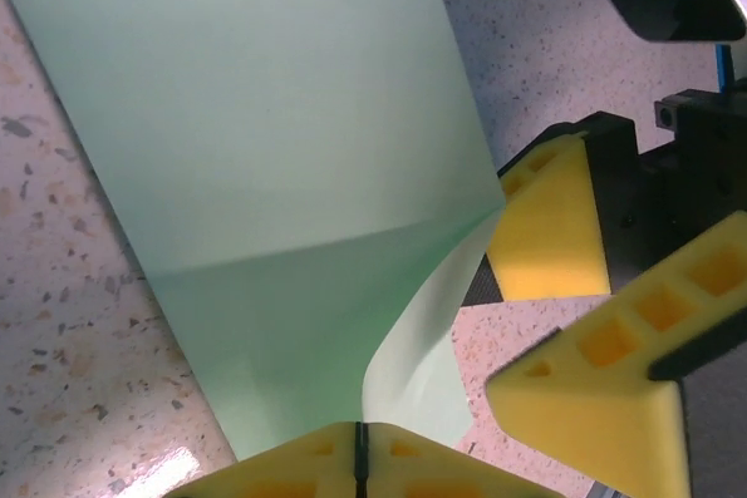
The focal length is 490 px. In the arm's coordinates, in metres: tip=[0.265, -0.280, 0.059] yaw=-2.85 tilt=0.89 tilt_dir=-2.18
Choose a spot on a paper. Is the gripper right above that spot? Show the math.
Paper: at (275, 119)
Where the gripper would land: (240, 404)
Offset right in the image ≈ 0.003 m
Offset up in the image ≈ 0.073 m
Image right, in the arm's axes = (cos(yaw), sin(yaw)) = (cos(-2.85), sin(-2.85)) = (-0.958, -0.287)
Image up, in the arm's axes = (-sin(yaw), cos(yaw)) = (0.287, -0.958)
Move = offset right × image right + offset up × image up = 0.003 × (-0.958, -0.287) + 0.073 × (0.287, -0.958) = (0.018, -0.071) m
Target = tip + move = (0.265, -0.280) + (0.018, -0.071) = (0.283, -0.351) m
Distance to move = √(0.018² + (-0.071)²) = 0.073 m
Lined up (within 0.02 m)? 0.073 ≥ 0.02, so no
